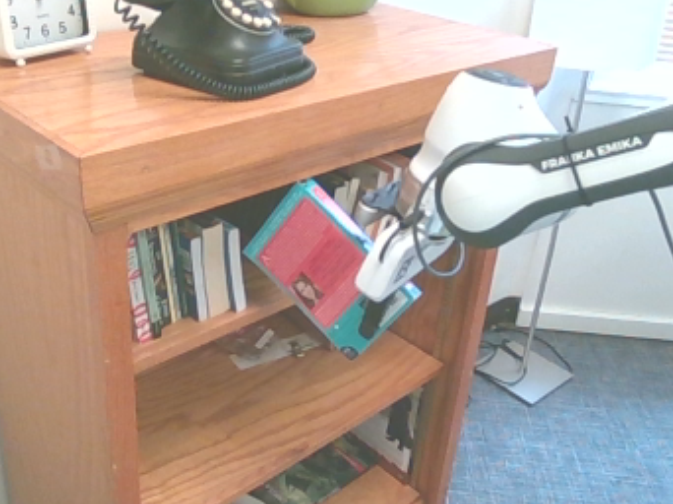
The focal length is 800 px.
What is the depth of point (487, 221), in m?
0.710
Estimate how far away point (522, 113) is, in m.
0.784
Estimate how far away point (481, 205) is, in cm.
70.8
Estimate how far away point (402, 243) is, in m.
0.835
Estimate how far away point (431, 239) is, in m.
0.881
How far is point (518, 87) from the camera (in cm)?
78.3
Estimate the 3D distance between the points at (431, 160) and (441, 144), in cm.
2.3
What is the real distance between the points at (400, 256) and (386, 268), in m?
0.020
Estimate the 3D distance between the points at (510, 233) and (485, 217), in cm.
2.7
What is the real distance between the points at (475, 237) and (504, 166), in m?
0.070
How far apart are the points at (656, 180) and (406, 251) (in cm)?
26.5
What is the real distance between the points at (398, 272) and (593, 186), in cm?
23.8
